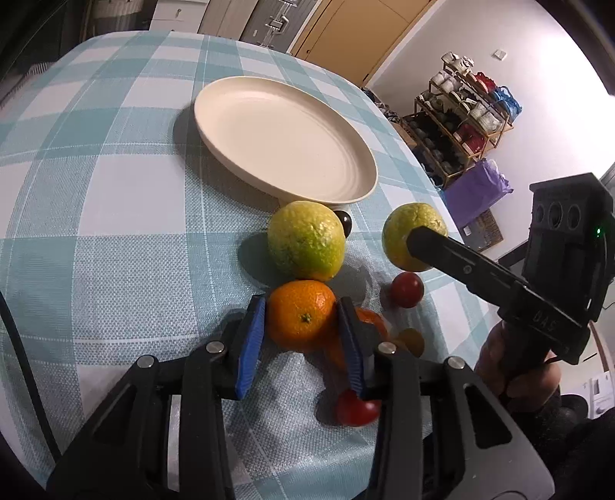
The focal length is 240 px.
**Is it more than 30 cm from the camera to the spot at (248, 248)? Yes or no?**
No.

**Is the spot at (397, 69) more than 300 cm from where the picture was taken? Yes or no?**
No.

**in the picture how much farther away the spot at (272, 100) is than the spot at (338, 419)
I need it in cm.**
13.6

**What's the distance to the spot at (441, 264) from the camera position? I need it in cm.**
11.8

